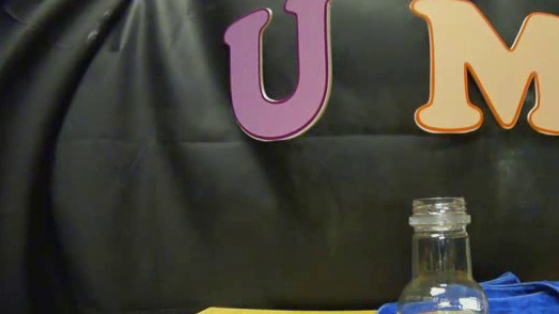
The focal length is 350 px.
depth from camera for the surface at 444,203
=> 17.4 cm.
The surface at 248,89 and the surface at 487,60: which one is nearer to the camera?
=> The surface at 487,60.
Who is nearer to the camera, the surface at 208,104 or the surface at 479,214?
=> The surface at 479,214.
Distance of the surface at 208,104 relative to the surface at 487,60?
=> 49.5 cm.
